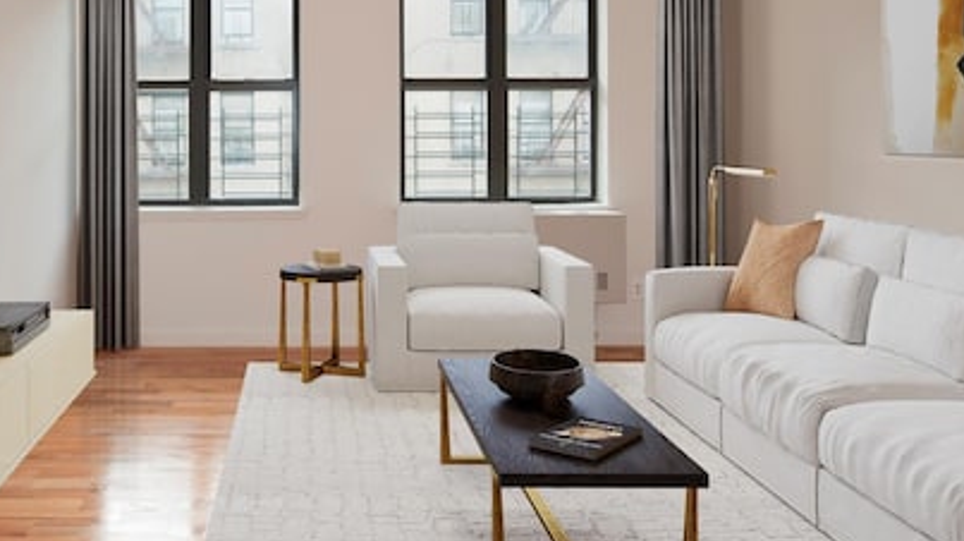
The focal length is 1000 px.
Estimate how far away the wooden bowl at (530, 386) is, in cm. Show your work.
Edge pixels: (490, 360), (583, 385)
Actual size ≈ 28.9 cm
Size in the image = sqrt((583 - 490)^2 + (385 - 360)^2) = 96 px
Depth = focal length * actual size / size in the image = 1000 * 28.9 / 96 = 301.0 cm
